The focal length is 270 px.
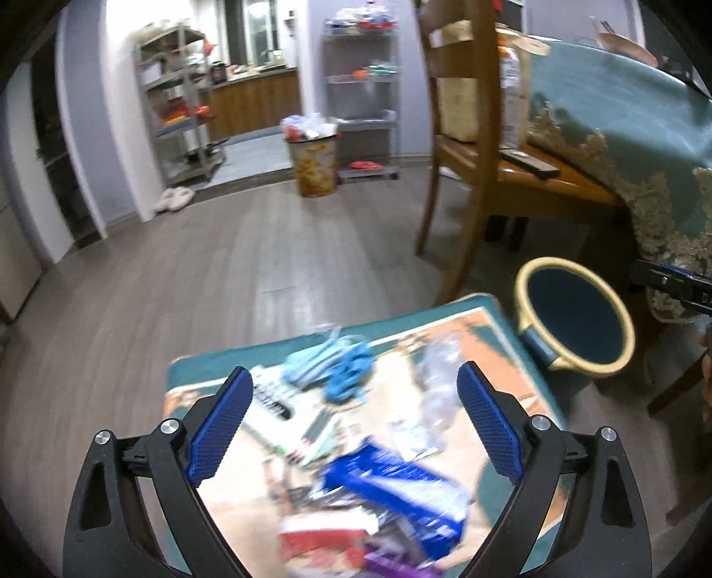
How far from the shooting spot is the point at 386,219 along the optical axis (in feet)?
3.477

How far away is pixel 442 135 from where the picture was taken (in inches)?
22.93

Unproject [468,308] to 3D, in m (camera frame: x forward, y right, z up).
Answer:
(0.396, 0.171, -0.023)

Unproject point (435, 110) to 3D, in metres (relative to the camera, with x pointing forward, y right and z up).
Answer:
(0.560, 0.199, 0.465)

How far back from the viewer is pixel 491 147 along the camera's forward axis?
13.39 inches

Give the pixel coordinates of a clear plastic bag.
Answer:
(438, 386)

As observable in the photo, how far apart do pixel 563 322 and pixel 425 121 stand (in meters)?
1.364

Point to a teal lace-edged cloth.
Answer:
[623, 120]

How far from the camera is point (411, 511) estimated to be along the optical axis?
0.173m

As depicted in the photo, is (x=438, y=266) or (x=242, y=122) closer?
(x=438, y=266)

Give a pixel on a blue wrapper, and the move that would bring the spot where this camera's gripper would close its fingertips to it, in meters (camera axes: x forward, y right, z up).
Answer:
(396, 493), offset (0.057, 0.034, -0.137)

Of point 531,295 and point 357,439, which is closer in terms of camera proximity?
point 357,439

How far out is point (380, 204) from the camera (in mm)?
1157

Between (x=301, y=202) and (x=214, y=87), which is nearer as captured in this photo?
(x=301, y=202)

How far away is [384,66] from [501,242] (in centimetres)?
97.0

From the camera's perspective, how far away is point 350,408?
303mm

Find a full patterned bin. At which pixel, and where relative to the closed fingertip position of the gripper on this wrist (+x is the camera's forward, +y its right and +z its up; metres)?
[314,165], offset (0.985, -0.190, 0.607)

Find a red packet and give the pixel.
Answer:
(321, 542)

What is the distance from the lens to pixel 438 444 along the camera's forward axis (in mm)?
264

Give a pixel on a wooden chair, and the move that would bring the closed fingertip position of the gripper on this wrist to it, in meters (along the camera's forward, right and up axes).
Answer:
(463, 132), offset (0.332, 0.219, 0.366)

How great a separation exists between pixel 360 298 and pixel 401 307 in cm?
11.5

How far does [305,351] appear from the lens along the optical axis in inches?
12.94

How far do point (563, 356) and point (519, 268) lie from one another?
624 millimetres
